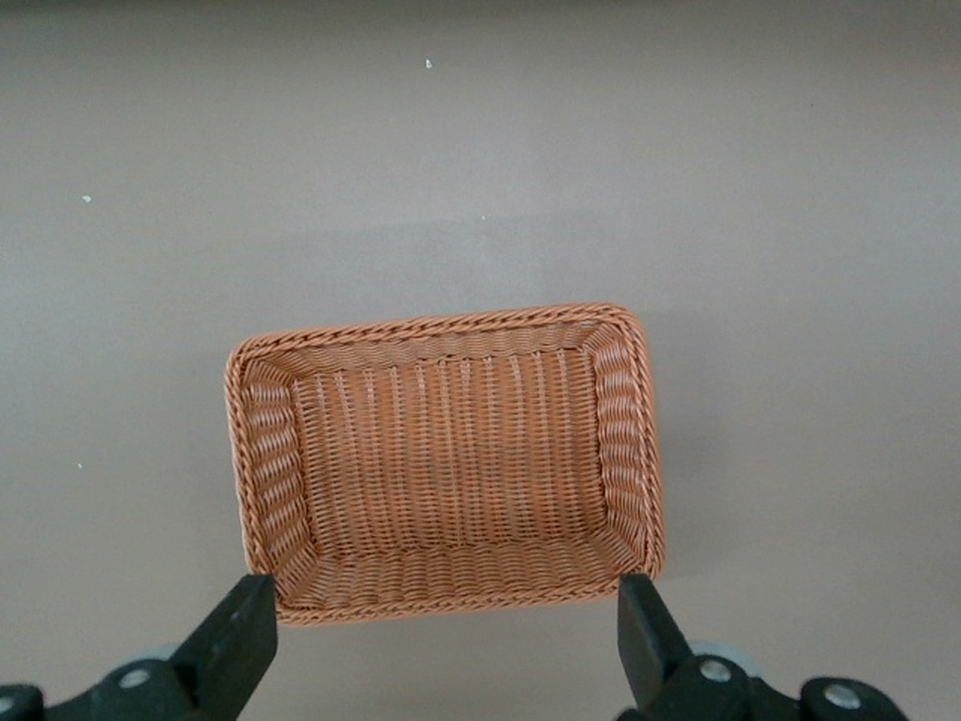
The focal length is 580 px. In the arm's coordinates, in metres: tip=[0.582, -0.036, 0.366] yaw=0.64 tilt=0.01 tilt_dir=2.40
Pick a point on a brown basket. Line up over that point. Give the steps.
Brown basket: pixel (436, 323)
Spot straight below the gripper: (475, 405)
Gap right in the picture ≈ -0.028 m
Gap up in the picture ≈ 0.075 m
Picture right, in the arm's axes = (cos(yaw), sin(yaw)) = (cos(0.64), sin(0.64)) = (0.802, 0.597)
Picture up, in the arm's axes = (-sin(yaw), cos(yaw)) = (-0.597, 0.802)
Move = gap right × picture right + gap up × picture up = -0.028 × (0.802, 0.597) + 0.075 × (-0.597, 0.802) = (-0.067, 0.043) m
New position = tip + move = (0.582, -0.036) + (-0.067, 0.043) = (0.515, 0.007) m
Length of the move = √((-0.067)² + 0.043²) = 0.080 m
Already lined up (within 0.02 m)? 0.080 ≥ 0.02, so no
